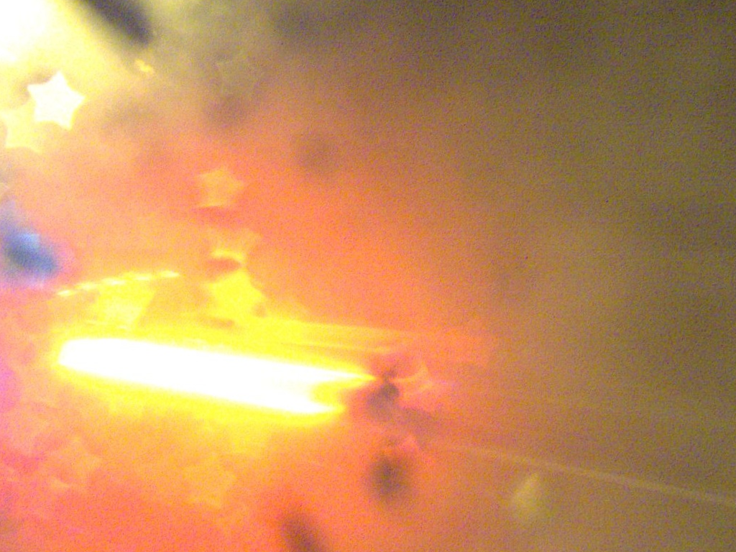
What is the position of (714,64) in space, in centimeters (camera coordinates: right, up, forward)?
(261, 158, 577)

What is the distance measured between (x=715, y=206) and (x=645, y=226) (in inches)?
20.1

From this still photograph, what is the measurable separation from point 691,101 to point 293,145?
4.01m

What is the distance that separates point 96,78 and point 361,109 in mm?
4603

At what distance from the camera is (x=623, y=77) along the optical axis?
6.12 metres

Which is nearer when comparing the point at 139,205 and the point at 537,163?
the point at 537,163

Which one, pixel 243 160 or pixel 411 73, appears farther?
pixel 243 160

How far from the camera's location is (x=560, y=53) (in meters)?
6.33

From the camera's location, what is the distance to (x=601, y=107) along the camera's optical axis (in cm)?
624

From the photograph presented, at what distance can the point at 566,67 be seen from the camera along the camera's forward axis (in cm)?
634

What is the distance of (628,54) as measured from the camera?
240 inches

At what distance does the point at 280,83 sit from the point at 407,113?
67.0 inches

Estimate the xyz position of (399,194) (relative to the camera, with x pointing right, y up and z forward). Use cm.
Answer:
(31, 82, 744)

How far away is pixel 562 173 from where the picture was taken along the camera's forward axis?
6459mm

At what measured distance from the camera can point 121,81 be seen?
956 cm

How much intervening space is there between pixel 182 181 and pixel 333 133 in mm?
2510

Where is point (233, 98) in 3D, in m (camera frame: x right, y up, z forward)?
(-1.63, 2.11, 8.50)

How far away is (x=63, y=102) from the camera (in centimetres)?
1039

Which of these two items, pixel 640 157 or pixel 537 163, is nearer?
pixel 640 157

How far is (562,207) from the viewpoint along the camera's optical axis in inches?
255

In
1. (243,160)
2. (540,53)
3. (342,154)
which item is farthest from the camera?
(243,160)

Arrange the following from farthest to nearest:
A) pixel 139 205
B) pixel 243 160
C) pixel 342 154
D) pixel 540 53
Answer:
pixel 139 205 → pixel 243 160 → pixel 342 154 → pixel 540 53

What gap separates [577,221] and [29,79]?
8731 millimetres
